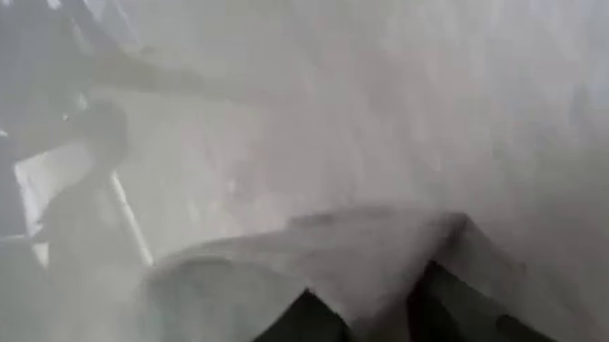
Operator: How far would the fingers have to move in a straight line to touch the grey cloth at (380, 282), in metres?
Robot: around 0.020 m
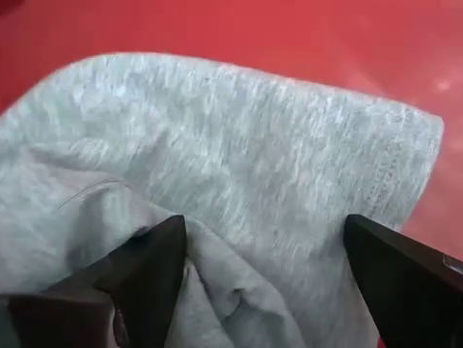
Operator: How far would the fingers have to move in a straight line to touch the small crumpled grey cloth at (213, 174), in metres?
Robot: around 0.029 m
